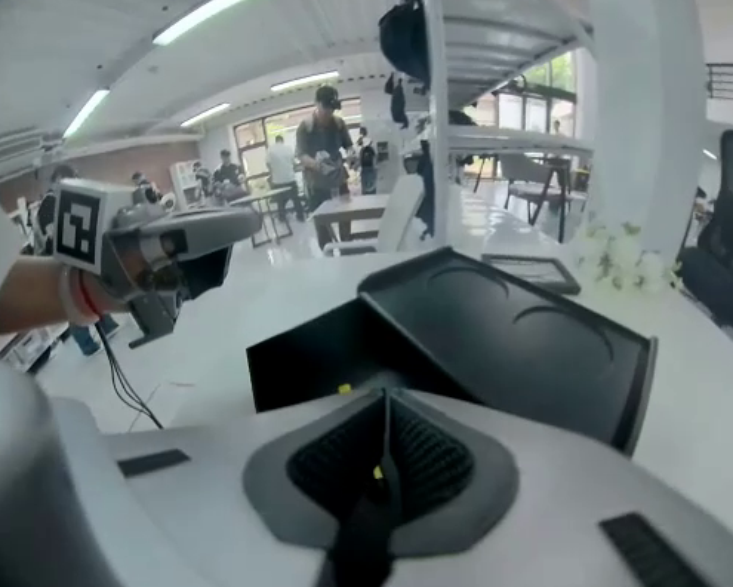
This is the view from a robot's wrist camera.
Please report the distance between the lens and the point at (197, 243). Approximately 0.166 m.
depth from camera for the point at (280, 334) Approximately 0.202 m.
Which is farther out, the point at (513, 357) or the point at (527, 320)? The point at (527, 320).
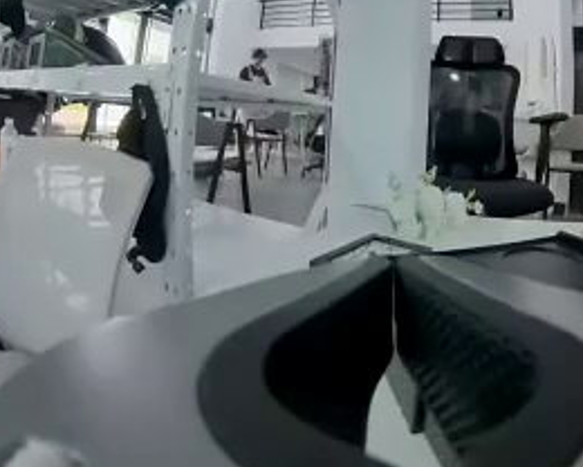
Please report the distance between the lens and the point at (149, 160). Approximately 0.506 m.
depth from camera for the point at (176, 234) Approximately 0.548 m.
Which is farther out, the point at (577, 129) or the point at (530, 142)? The point at (530, 142).
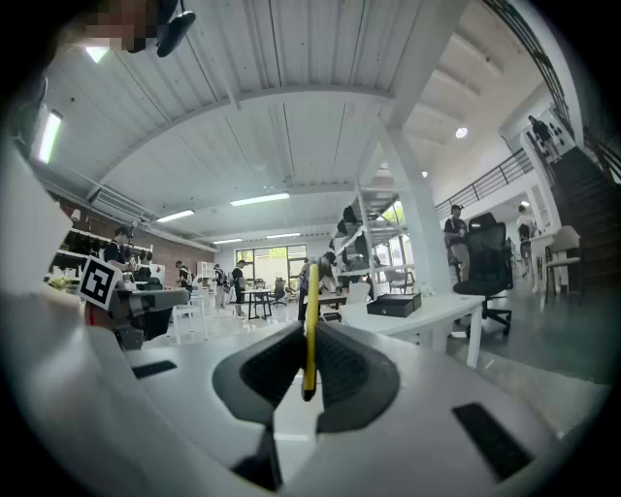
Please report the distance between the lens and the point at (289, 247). Approximately 4.816 m.
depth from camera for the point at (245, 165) Approximately 2.121 m.
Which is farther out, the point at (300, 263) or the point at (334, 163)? The point at (300, 263).
